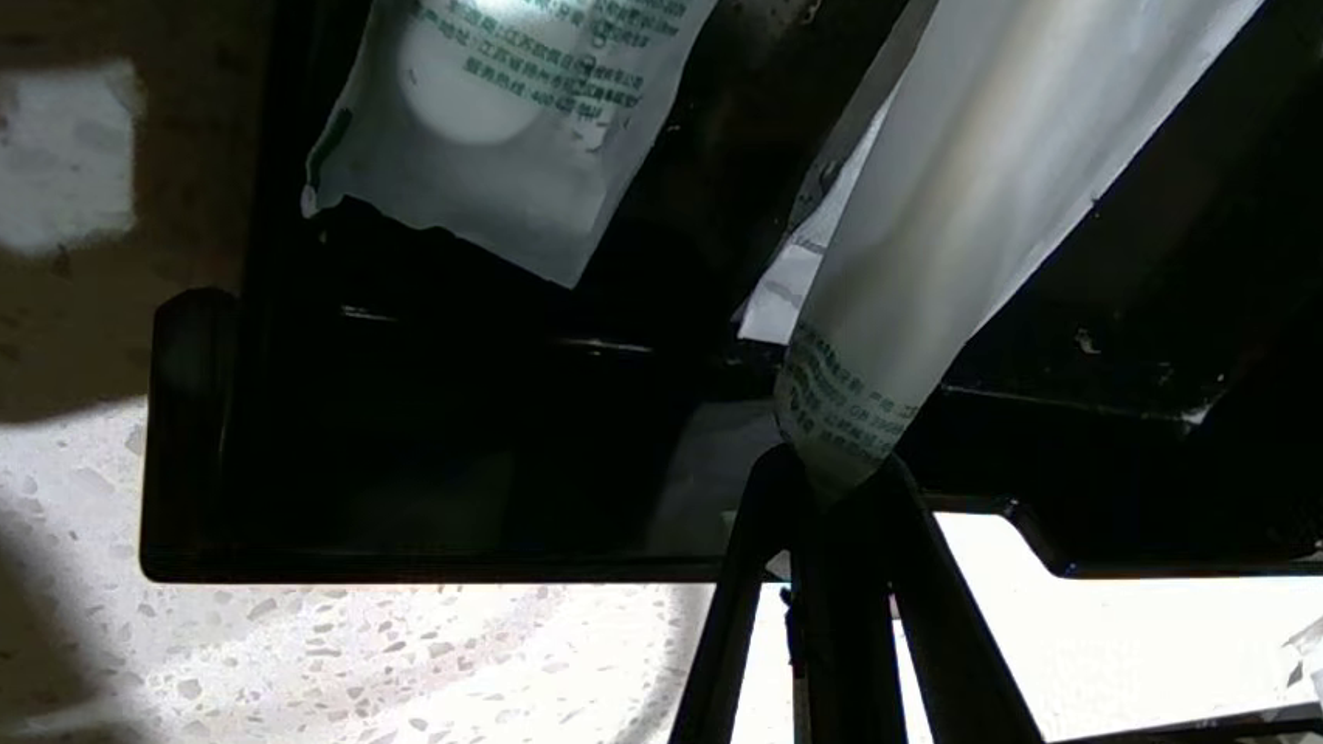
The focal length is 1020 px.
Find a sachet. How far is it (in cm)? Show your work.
Position in the image: (511, 86)
Edge pixels: (370, 15), (655, 134)
Size in the image = sqrt((655 - 370)**2 + (134 - 15)**2) = 309 px
Real size ~ 3.3 cm
Depth = focal length * real size / size in the image = 1020 * 3.3 / 309 = 10.9 cm
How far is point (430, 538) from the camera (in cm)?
11.3
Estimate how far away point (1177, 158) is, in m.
0.17
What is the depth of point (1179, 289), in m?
0.19
